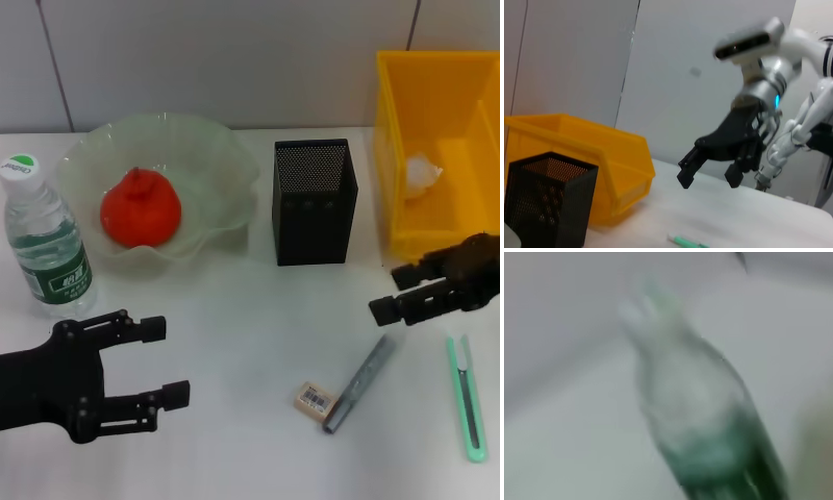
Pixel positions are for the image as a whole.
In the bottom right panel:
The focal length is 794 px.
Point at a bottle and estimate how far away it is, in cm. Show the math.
Location: (719, 451)
Endpoints: (652, 438), (745, 387)
Apparent size = √((745 - 652)² + (438 - 387)²) = 106 px
Real size ≈ 6.0 cm
Depth = focal length · real size / apparent size = 794 · 6.0 / 106 = 44.9 cm
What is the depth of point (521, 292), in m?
0.843
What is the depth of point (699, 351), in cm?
42.3
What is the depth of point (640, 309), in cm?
40.4
